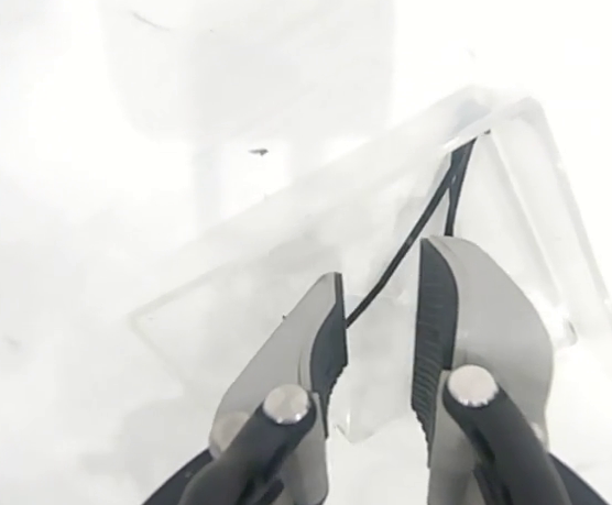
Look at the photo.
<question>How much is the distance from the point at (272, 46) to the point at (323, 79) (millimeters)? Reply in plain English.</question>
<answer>It comes to 14 millimetres.</answer>
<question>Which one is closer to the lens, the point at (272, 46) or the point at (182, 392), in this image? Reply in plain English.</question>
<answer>The point at (272, 46) sits closer.</answer>
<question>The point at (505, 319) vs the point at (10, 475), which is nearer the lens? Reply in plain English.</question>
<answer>That would be the point at (505, 319).</answer>
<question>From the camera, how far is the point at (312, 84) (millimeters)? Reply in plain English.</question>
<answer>That's 126 millimetres.</answer>
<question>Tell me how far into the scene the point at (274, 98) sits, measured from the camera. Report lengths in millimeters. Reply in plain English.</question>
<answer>It's about 129 millimetres away.</answer>
